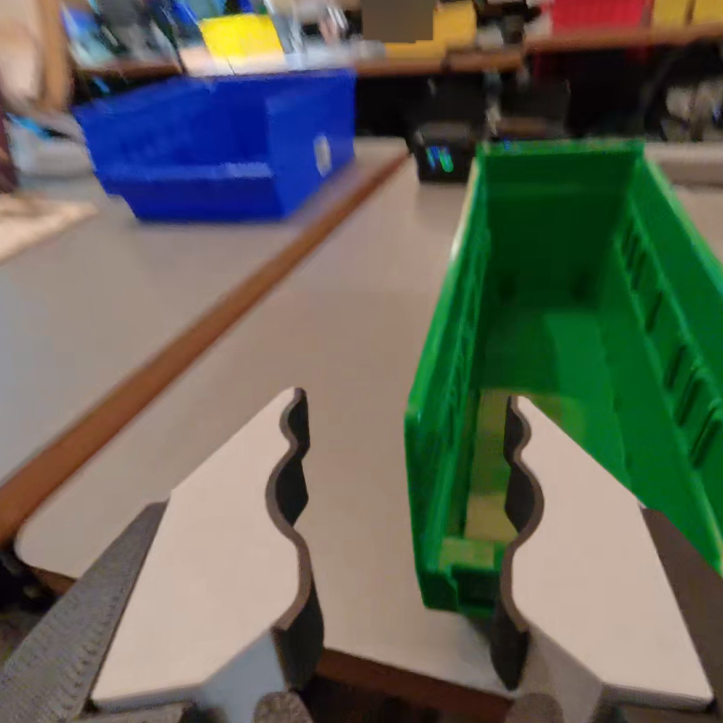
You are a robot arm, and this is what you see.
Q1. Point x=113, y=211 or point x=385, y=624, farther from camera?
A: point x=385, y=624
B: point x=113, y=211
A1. B: point x=113, y=211

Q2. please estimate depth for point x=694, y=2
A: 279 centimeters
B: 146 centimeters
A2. B: 146 centimeters

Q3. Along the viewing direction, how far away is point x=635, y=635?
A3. 6 centimeters

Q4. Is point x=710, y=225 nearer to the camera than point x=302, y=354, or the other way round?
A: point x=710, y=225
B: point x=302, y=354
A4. B: point x=302, y=354

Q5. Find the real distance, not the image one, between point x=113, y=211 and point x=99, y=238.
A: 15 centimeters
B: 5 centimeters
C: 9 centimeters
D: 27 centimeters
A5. C: 9 centimeters

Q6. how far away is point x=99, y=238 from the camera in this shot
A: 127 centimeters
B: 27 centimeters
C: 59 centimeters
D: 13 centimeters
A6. C: 59 centimeters

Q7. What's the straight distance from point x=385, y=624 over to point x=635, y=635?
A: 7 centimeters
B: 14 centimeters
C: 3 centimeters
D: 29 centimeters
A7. B: 14 centimeters

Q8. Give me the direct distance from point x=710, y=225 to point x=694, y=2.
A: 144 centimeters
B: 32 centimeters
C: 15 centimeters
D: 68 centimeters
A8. A: 144 centimeters

